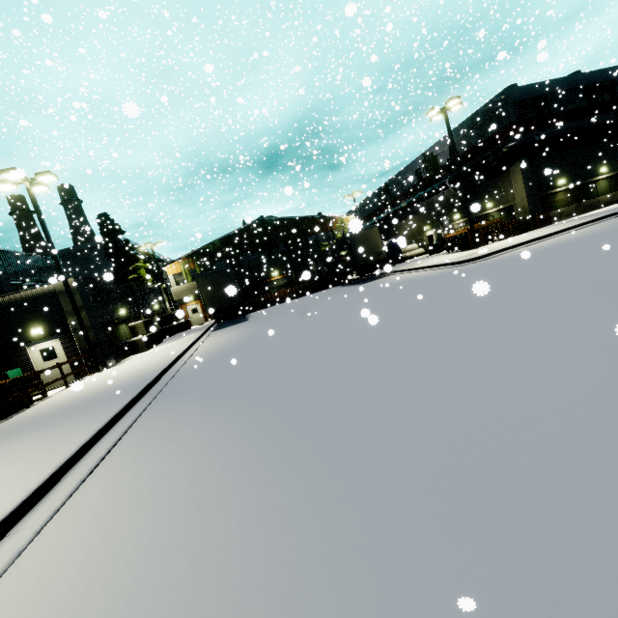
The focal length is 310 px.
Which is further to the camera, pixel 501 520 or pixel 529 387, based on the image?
pixel 529 387

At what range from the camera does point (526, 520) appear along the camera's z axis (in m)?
2.05

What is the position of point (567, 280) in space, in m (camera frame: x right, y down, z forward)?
(6.42, -0.71, 7.68)

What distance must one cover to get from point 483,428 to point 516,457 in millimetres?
486

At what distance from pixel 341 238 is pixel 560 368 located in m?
23.1

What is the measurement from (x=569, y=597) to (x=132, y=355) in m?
21.7

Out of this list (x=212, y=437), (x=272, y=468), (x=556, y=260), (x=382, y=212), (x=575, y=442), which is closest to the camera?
(x=575, y=442)

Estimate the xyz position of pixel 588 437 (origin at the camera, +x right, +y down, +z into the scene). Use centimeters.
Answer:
(233, 107, 258)

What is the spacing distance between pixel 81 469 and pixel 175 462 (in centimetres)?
180

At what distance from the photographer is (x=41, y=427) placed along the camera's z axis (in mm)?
7656

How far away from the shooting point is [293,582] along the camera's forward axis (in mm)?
2102

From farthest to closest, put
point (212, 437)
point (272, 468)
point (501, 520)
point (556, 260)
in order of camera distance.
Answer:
point (556, 260) > point (212, 437) > point (272, 468) > point (501, 520)

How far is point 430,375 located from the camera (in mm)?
4633

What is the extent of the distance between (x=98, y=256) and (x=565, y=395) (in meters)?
57.9

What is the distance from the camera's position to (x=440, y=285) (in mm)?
12703

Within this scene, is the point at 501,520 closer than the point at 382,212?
Yes

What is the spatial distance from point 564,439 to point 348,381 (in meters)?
3.10

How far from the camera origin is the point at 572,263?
31.1 feet

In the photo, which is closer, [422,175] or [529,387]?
[529,387]

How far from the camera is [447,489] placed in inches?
98.1

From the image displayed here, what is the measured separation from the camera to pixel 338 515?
255 cm

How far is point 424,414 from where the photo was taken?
363 cm

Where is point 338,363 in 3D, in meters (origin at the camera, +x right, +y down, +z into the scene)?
(0.62, 1.15, 6.50)
